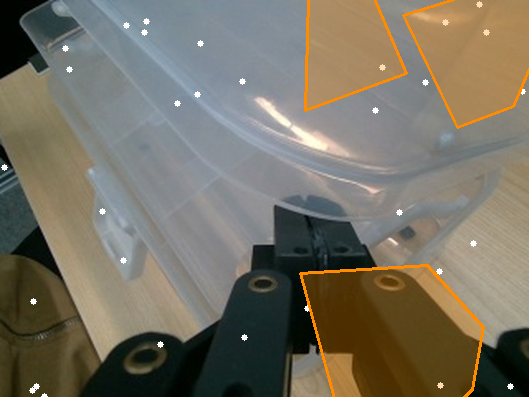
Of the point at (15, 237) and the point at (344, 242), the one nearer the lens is the point at (344, 242).
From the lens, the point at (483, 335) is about 239 mm away.
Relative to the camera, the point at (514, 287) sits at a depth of 250 mm.
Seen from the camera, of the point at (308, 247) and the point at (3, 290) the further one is the point at (3, 290).
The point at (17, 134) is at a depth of 441 mm.
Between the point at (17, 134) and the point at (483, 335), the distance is 521 mm.
